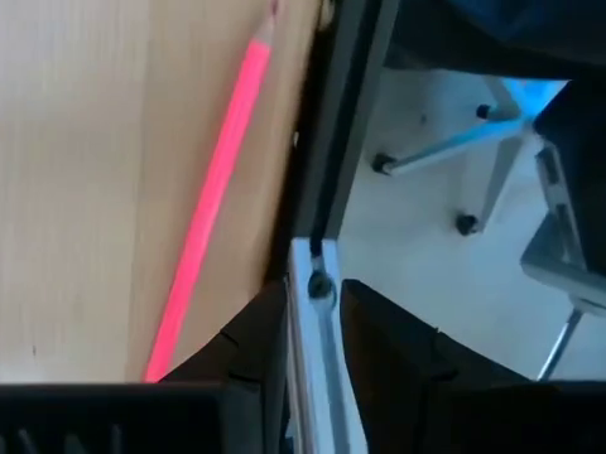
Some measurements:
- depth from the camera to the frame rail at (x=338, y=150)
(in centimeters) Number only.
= 14.9
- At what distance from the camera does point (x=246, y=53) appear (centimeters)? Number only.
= 12.7
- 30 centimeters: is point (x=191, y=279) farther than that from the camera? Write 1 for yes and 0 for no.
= 0
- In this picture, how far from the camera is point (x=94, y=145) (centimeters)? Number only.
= 12.2
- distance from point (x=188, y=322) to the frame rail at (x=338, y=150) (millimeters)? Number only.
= 88
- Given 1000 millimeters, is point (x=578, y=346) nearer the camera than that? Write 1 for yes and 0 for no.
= 0
